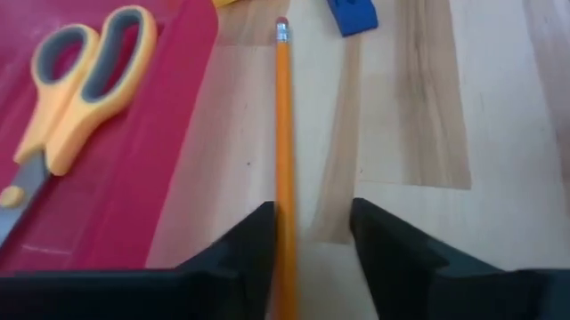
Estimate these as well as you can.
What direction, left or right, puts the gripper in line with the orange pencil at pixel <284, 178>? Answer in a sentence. To reach the orange pencil at pixel <284, 178>, the hand has to go left.
